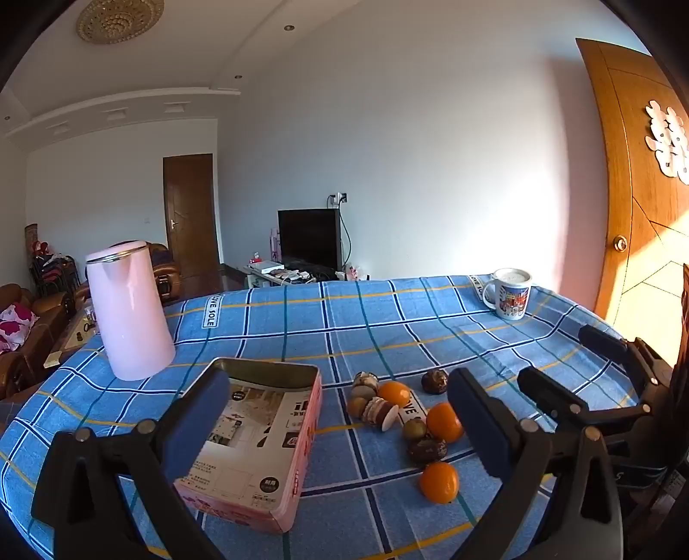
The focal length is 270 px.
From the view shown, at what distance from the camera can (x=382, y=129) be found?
1.431 meters

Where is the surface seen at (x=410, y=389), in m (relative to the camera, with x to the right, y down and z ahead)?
(0.098, 0.127, 0.328)

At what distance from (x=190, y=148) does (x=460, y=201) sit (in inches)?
166.24

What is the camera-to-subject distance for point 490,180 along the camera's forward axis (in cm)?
105.6

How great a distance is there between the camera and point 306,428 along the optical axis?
227mm

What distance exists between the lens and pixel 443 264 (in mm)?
1401

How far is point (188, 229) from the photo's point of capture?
379.1 centimetres

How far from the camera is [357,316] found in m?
0.521

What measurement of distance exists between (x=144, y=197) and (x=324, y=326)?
4.214 m

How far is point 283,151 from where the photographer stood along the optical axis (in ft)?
7.504

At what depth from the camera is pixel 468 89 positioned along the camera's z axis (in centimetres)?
93.8

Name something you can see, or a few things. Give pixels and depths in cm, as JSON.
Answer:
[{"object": "blue plaid tablecloth", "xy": [366, 327], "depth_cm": 50.1}, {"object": "pink rectangular tin box", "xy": [258, 435], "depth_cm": 25.6}, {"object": "pink electric kettle", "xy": [127, 310], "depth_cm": 31.1}]

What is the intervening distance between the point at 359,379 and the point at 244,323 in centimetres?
27.8

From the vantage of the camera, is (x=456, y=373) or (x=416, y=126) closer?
(x=456, y=373)

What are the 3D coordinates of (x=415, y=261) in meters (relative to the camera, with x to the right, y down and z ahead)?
(0.476, -0.200, 1.537)

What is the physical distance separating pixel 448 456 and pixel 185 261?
180.38 inches

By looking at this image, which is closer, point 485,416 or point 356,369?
point 485,416

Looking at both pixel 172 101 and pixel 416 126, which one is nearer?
pixel 416 126
